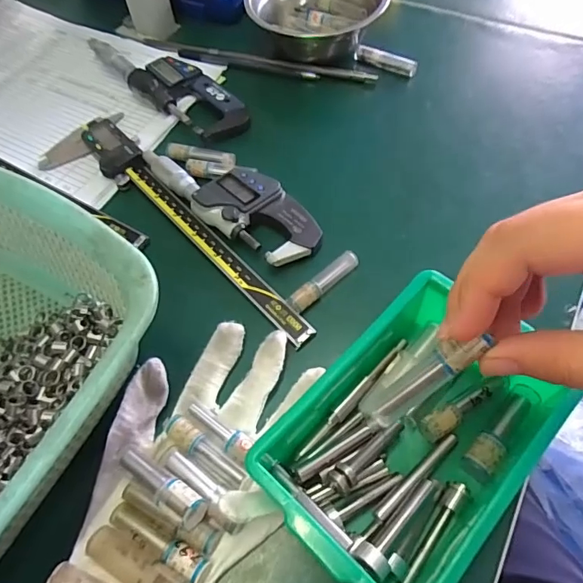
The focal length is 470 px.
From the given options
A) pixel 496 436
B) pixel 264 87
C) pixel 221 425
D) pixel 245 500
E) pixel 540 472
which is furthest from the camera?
pixel 540 472

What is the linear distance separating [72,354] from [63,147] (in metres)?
0.205

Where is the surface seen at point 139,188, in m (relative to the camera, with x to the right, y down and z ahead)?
(-0.120, -0.081, 0.373)

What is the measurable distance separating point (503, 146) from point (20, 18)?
1.655ft

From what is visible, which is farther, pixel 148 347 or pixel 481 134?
pixel 481 134

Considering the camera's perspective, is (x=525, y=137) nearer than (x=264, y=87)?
Yes

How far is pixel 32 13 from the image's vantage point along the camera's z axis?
506 mm

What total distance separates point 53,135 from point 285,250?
0.245 m

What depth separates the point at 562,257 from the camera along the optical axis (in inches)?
5.91

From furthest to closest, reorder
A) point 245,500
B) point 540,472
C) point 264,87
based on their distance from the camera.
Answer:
point 540,472 → point 264,87 → point 245,500

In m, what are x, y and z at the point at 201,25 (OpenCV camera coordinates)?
(-0.093, -0.275, 0.488)

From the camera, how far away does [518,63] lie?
0.424m

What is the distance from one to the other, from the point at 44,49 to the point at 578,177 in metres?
0.503

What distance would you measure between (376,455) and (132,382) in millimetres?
148

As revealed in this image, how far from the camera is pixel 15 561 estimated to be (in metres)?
0.242

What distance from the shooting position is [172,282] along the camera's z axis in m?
0.329

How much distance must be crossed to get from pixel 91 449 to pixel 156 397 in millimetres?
44

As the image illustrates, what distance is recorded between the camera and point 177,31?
0.481 meters

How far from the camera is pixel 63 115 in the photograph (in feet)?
1.387

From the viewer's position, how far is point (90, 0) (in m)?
0.532

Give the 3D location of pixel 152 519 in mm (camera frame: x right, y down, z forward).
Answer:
(-73, 120, 247)

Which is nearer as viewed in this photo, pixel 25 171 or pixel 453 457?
pixel 453 457

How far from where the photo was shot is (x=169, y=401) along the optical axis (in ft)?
0.936
